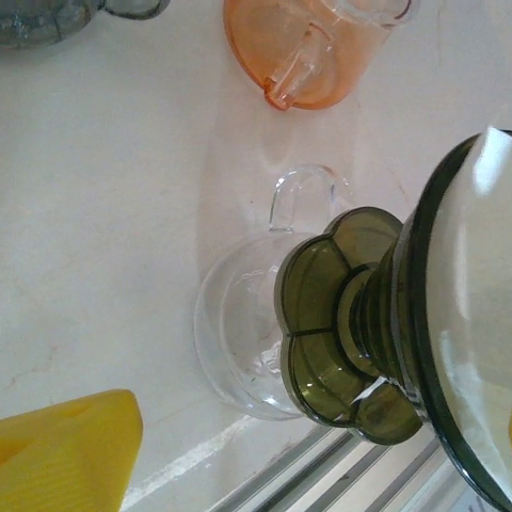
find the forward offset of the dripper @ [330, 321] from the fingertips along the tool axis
around 65 millimeters
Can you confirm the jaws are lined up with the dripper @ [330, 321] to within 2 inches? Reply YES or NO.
YES
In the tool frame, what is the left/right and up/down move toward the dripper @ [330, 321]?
2 millimeters right / 21 millimeters down
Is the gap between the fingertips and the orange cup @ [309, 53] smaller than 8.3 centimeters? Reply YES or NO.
NO
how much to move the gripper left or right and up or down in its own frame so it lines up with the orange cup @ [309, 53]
8 millimeters left / 72 millimeters up
